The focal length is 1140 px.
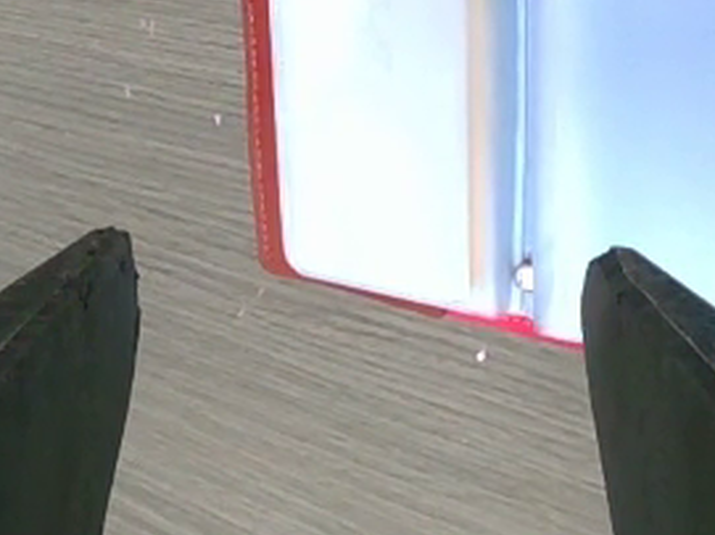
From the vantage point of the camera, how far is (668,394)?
0.347 ft

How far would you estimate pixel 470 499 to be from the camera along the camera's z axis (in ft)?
0.992

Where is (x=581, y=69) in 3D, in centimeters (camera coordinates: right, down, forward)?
(4.6, -4.1, 23.0)

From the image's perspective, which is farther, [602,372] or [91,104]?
[91,104]

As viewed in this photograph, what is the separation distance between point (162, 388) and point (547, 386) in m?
0.138

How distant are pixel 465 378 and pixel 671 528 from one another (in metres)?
0.182

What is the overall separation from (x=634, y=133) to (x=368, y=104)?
2.61 inches

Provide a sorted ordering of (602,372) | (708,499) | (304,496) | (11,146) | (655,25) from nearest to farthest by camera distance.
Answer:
(708,499)
(602,372)
(655,25)
(304,496)
(11,146)

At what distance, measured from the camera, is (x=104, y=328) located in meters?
0.132

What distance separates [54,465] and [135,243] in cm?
23.8

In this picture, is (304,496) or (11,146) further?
(11,146)

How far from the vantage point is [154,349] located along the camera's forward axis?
359mm

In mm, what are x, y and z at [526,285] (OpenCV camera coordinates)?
(38, 4, 260)

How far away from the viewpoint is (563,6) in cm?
22.8

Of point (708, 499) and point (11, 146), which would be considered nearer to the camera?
point (708, 499)

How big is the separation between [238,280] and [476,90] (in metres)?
0.108

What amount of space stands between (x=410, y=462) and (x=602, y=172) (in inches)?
4.30

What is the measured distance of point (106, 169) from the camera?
344 millimetres

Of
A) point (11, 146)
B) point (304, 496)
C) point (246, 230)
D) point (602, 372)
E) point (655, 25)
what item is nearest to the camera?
point (602, 372)

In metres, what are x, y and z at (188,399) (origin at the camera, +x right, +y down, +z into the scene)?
(-0.051, 0.039, 0.357)

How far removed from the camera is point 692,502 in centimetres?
9.9

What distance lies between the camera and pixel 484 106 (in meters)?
0.248

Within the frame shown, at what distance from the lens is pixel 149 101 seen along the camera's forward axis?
1.061 feet
